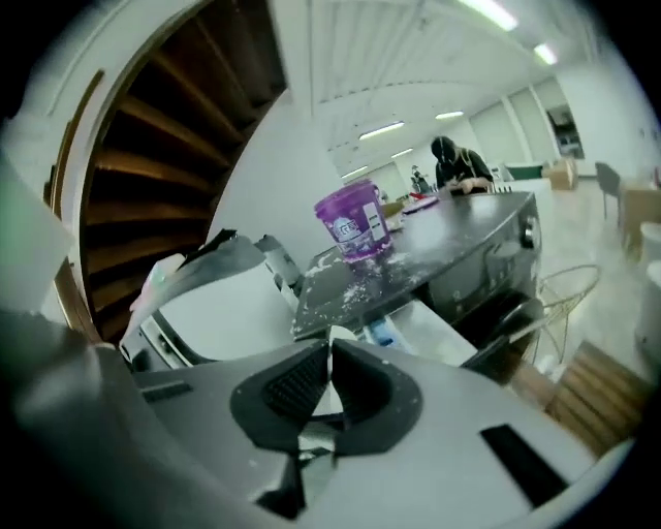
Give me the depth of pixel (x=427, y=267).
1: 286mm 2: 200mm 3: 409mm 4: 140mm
2
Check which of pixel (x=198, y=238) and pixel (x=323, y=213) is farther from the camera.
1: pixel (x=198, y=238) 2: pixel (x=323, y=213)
1
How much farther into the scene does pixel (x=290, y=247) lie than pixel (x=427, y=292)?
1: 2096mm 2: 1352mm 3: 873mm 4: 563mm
2
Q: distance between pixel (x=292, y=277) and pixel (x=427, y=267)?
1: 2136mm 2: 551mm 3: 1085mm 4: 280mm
3
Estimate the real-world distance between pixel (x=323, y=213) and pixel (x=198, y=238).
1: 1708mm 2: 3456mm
1
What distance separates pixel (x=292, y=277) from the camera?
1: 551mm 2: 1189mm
2
